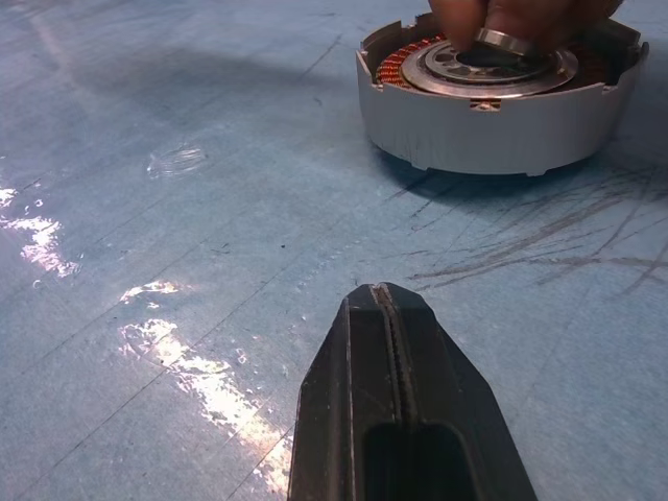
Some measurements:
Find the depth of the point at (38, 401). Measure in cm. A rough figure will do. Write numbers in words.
thirteen centimetres

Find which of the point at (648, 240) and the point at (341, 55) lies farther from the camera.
the point at (341, 55)

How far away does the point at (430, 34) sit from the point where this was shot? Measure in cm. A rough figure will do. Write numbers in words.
twenty centimetres

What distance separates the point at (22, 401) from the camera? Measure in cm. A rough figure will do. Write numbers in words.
thirteen centimetres

